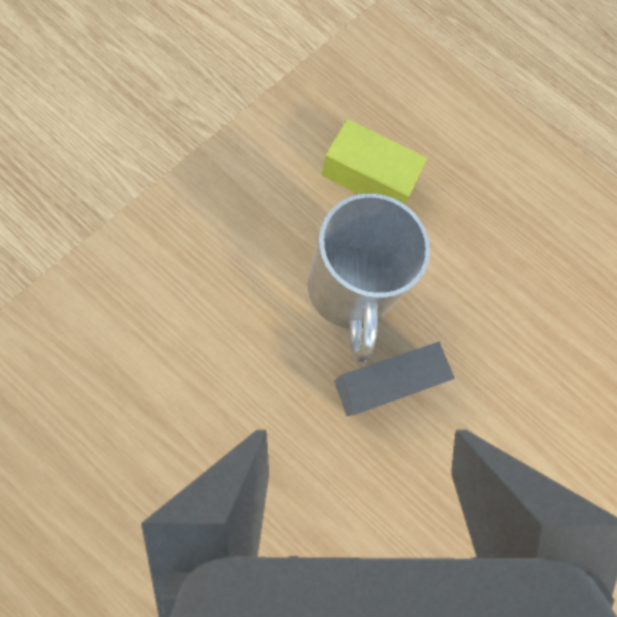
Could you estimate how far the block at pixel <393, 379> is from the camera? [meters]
~0.302 meters
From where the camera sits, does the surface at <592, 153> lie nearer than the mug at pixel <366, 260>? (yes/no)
No
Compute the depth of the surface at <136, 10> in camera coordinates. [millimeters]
~1406 millimeters
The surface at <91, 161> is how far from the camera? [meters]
~1.228 meters
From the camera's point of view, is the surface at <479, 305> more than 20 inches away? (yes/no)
No
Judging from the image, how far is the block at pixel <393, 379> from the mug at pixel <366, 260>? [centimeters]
~11.6 centimeters
